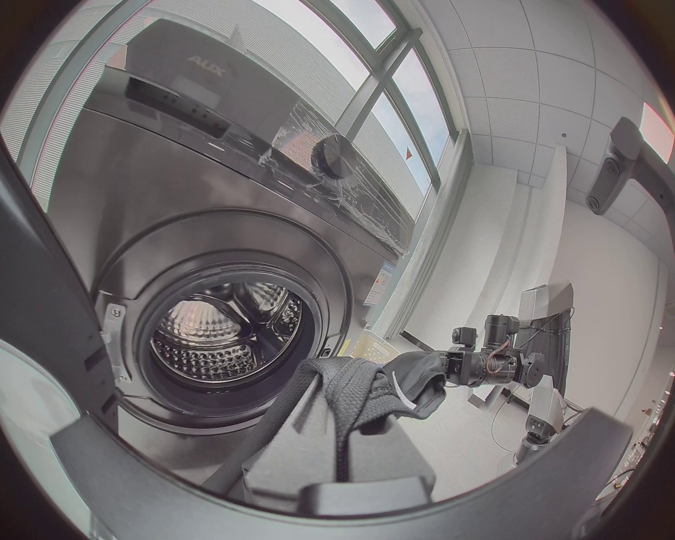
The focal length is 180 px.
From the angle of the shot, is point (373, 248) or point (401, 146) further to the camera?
point (401, 146)

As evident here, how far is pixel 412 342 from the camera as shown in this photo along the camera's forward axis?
2.24m

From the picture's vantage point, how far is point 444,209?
179.7 cm

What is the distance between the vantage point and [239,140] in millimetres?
145

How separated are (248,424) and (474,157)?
11.353 ft

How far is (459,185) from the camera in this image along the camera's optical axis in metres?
1.93

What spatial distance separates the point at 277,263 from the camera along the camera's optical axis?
0.805 feet

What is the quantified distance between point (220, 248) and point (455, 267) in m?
2.53

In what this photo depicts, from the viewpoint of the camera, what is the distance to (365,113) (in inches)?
36.14

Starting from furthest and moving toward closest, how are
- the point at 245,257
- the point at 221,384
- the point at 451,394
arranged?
the point at 451,394 > the point at 221,384 > the point at 245,257

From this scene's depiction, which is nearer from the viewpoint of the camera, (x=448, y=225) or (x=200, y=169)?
(x=200, y=169)

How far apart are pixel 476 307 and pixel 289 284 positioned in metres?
2.50

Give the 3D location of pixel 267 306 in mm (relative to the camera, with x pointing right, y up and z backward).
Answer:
(-249, -131, -624)

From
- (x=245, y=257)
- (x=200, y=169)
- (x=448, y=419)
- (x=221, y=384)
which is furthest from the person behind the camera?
(x=448, y=419)

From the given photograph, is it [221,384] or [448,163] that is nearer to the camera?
[221,384]

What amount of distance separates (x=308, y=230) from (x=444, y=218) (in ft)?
7.11

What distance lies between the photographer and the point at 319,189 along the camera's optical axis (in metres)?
0.23

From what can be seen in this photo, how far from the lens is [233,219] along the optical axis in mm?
183

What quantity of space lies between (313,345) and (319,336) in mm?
23

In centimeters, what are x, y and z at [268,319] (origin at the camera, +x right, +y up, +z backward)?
(-25.2, -18.1, -63.1)

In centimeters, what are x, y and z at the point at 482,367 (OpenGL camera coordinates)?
(23.2, -15.6, -22.1)

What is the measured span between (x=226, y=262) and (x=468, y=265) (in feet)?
8.36

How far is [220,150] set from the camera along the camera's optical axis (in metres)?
0.14
